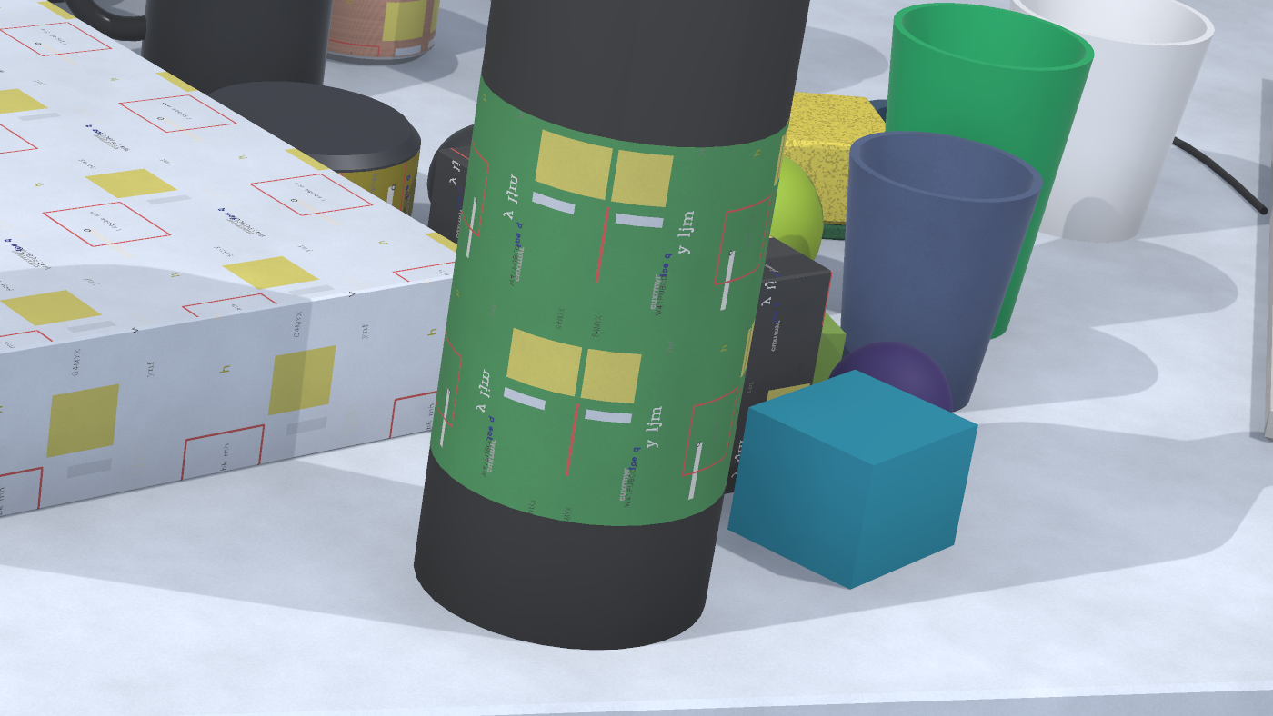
Prompt: Any idea how far the surface at x=134, y=203 is from the block at x=851, y=478? (Unit: inches) Leave out the unit.
Response: 9.9

Prompt: Is the cup at x=1121, y=109 more in the foreground than the block at x=851, y=478?
Response: No

Prompt: Estimate how far from the lens the surface at x=826, y=260 is. (Unit: inches) Leave out the unit.
Response: 53.4

Prompt: Please verify whether the lens is less than 60 inches from the surface at x=492, y=371.
Response: Yes

Prompt: Depth comparison between the surface at x=144, y=187 and the surface at x=143, y=635: which is farther?
Response: surface at x=144, y=187

